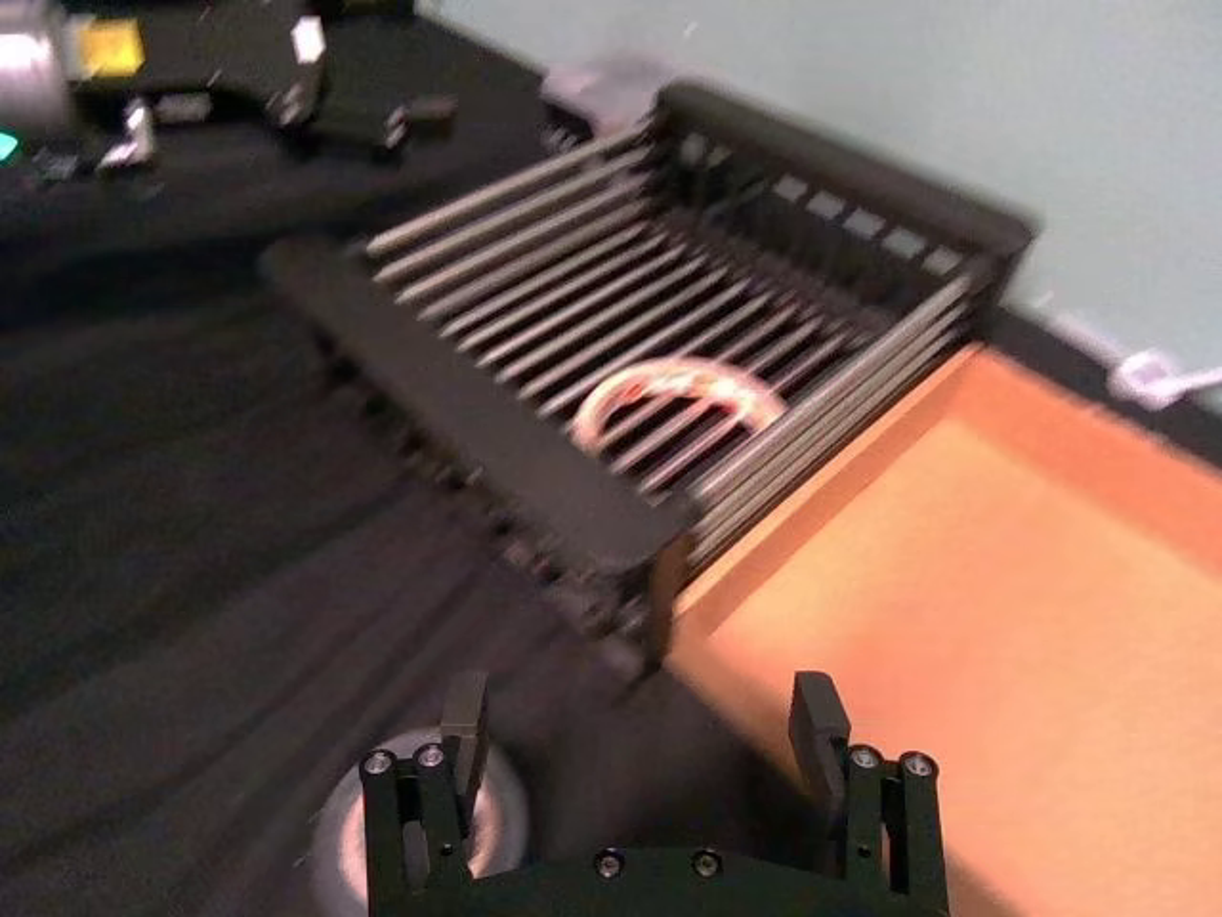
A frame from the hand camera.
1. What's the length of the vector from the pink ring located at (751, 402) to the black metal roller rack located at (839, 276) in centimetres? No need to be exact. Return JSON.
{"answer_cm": 11}
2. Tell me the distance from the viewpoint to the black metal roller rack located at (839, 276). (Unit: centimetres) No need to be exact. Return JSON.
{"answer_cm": 40}
